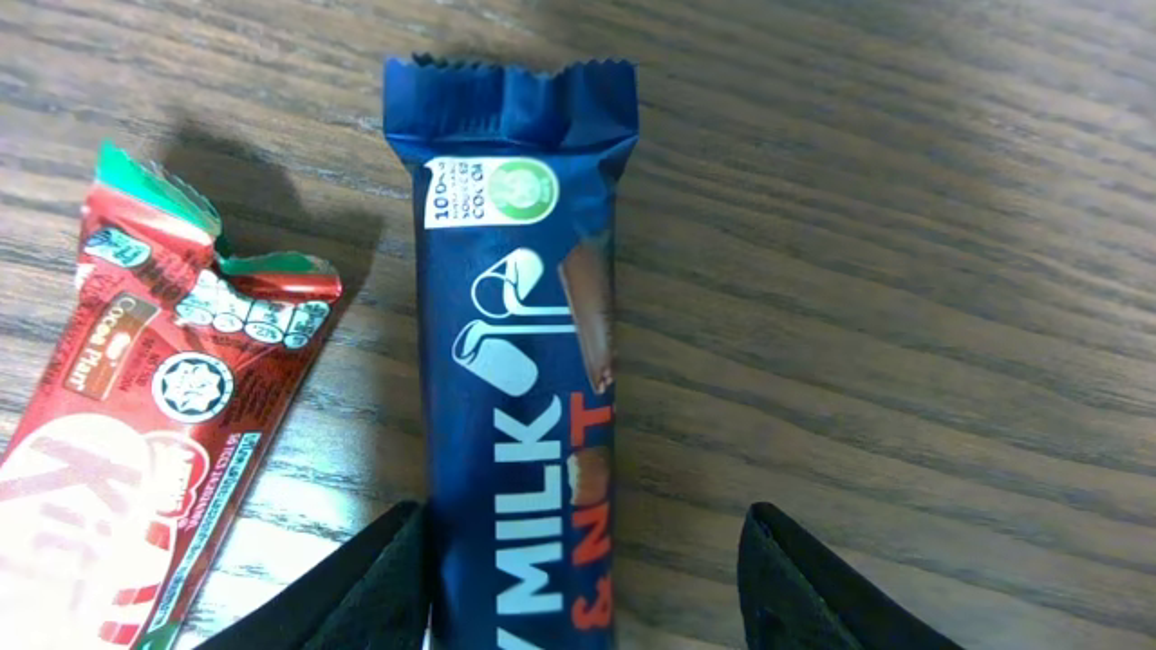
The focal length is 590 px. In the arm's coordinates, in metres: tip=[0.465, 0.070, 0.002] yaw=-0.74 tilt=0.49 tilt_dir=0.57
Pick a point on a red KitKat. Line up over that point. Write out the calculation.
Red KitKat: at (147, 450)
Spot straight below the gripper: (576, 533)
Gap right in the image ≈ -0.060 m
Gap up in the image ≈ 0.015 m
Image right, in the arm's axes = (cos(yaw), sin(yaw)) = (cos(-0.74), sin(-0.74)) = (0.738, -0.674)
Image up, in the arm's axes = (-sin(yaw), cos(yaw)) = (0.674, 0.738)
Move = gap right * image right + gap up * image up = -0.060 * (0.738, -0.674) + 0.015 * (0.674, 0.738) = (-0.034, 0.052) m
New position = tip + move = (0.465, 0.070) + (-0.034, 0.052) = (0.431, 0.122) m
Distance to move = sqrt((-0.034)^2 + 0.052^2) = 0.062 m
Already lined up (within 0.02 m)? 0.062 >= 0.02, so no
